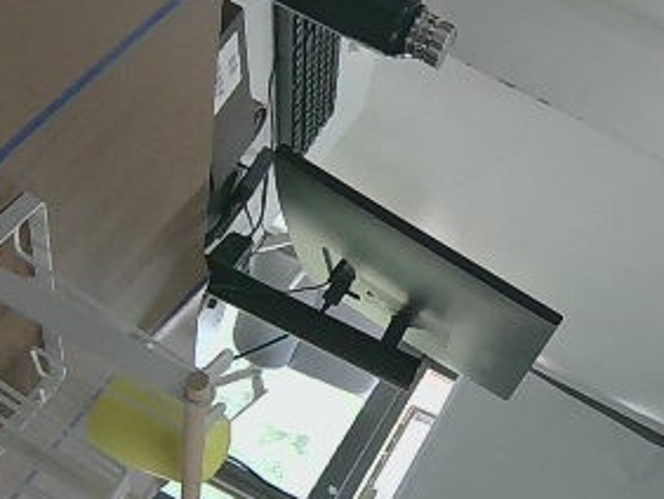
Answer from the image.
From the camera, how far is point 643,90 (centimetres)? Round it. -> 245
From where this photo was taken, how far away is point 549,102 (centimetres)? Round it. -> 239
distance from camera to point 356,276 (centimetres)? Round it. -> 125
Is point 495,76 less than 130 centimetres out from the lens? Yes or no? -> No.
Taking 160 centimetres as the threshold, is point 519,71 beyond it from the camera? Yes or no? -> Yes.
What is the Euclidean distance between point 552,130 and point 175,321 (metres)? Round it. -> 1.49
